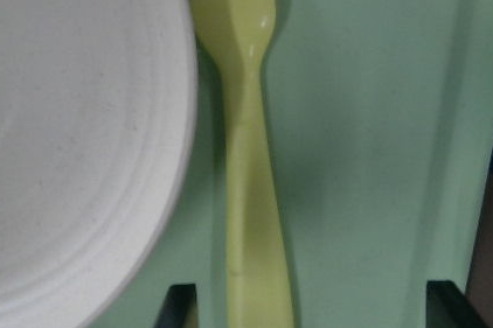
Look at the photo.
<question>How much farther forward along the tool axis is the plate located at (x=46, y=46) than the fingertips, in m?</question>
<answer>About 0.021 metres</answer>
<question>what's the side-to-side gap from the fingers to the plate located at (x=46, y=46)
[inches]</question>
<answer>Left: 3.3 inches</answer>
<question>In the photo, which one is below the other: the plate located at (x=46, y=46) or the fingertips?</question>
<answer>The fingertips</answer>
